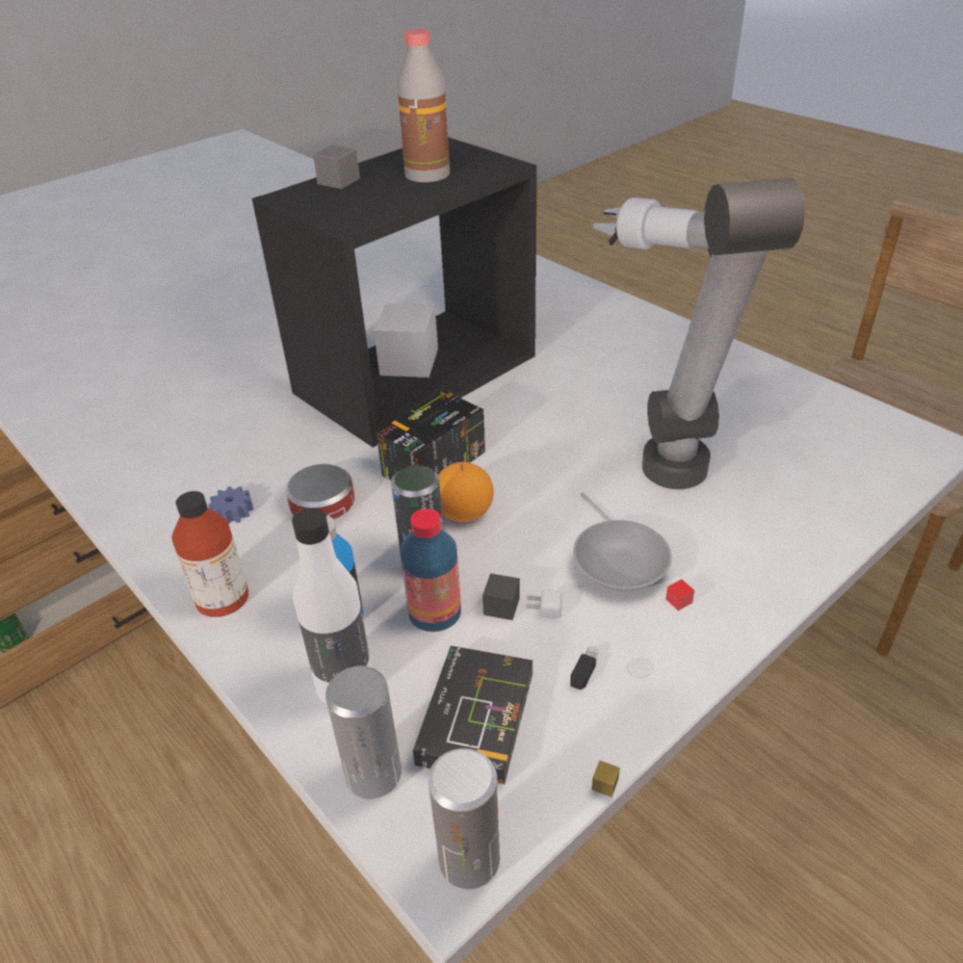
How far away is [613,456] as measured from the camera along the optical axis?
117.1cm

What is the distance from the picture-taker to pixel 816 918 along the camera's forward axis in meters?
1.53

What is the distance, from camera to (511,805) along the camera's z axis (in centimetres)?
78.2

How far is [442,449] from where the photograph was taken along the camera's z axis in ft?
3.64

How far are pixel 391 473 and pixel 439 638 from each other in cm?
27.9

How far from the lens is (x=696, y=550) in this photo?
3.368 ft

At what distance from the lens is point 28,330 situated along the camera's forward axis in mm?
1499

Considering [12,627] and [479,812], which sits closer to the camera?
[479,812]

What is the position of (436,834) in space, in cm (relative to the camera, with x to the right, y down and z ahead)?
(-3.6, 28.4, 68.9)

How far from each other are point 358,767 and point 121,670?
147.5 cm

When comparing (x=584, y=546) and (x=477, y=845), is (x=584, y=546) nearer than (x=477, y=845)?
No

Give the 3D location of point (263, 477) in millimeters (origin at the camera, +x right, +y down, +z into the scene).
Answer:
(-295, -6, 1162)

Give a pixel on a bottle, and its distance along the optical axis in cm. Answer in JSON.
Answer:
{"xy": [208, 558], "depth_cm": 91.3}

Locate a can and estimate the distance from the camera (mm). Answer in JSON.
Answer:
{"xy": [465, 818], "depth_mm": 646}

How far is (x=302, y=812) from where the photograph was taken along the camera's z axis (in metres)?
1.73

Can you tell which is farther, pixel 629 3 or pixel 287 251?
pixel 629 3

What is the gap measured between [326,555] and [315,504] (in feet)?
1.03

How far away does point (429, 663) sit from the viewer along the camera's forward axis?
2.983 feet

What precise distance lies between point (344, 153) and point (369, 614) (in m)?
0.60
